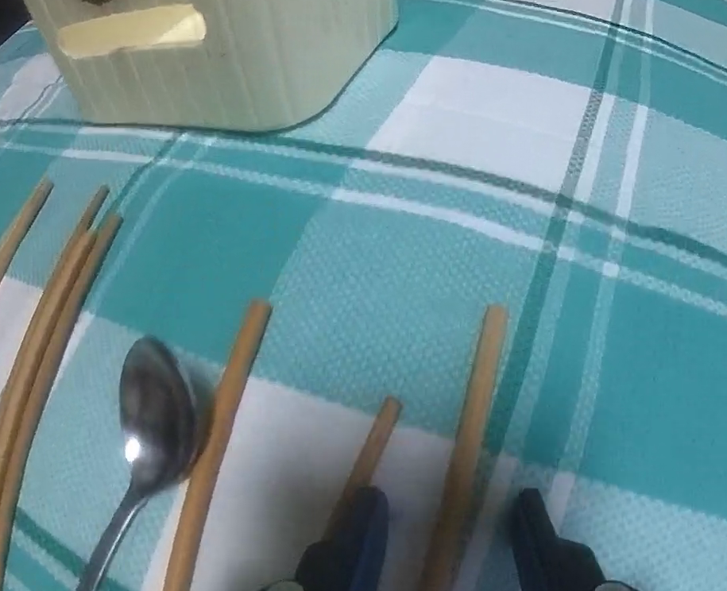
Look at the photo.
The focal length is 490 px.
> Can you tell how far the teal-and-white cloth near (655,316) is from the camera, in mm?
135 millimetres
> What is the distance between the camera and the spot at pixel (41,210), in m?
0.20 metres
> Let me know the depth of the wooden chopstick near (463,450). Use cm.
12 centimetres
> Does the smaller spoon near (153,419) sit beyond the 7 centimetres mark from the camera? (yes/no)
yes
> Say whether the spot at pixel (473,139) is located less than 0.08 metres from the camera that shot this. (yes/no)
no
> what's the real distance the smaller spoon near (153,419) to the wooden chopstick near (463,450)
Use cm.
8 centimetres
